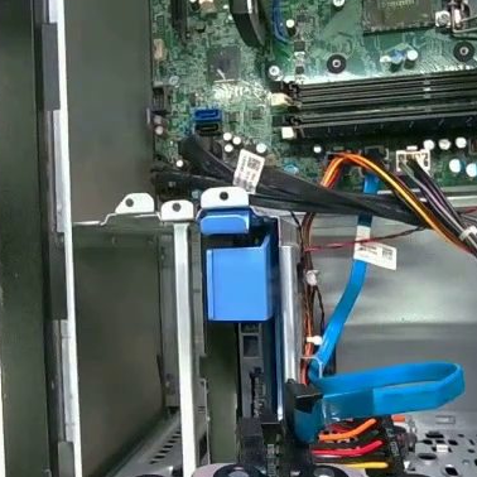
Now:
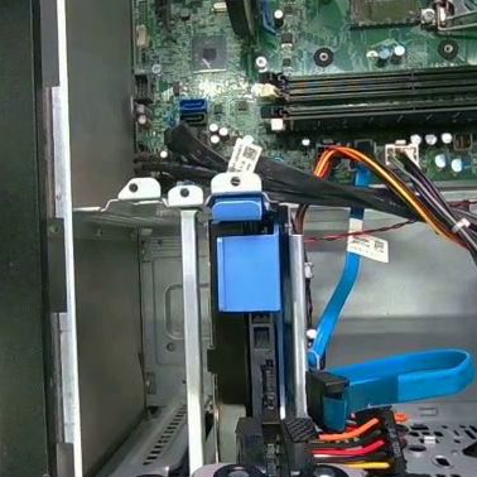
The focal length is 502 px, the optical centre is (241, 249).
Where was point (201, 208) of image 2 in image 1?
[193, 221]
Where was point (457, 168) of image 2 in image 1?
[472, 173]
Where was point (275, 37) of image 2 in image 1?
[288, 45]
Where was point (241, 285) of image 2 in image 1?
[230, 296]
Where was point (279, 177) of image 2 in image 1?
[282, 186]
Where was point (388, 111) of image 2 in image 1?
[399, 117]
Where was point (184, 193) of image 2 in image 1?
[176, 208]
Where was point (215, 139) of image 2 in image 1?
[228, 148]
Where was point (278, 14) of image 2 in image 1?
[290, 23]
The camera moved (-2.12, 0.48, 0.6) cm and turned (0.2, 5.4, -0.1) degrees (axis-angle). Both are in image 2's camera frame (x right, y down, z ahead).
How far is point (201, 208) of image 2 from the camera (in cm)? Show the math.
In image 1: (193, 221)
Lens distortion: small
Corrected for the turn = (193, 221) rotated by (-0.2, -5.4, 0.1) degrees = (145, 222)
Parallax in x = 145 - 201 = -56 px
Pixels from centre = 145 - 241 = -96 px
Depth = (focal length · move right - pixels from centre · move ahead) / parallax = (502 · (-2.12) - (-96) · 0.6) / (-56) = (-1064.24 - (-57.6)) / (-56) = -1006.64 / (-56) = 18.0 cm
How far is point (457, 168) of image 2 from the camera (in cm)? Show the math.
In image 1: (472, 173)
Lens distortion: small
Corrected for the turn = (472, 173) rotated by (-0.2, -5.4, 0.1) degrees = (417, 178)
Parallax in x = 417 - 457 = -40 px
Pixels from centre = 417 - 241 = 176 px
Depth = (focal length · move right - pixels from centre · move ahead) / parallax = (502 · (-2.12) - 176 · 0.6) / (-40) = (-1064.24 - 105.6) / (-40) = -1169.84 / (-40) = 29.2 cm
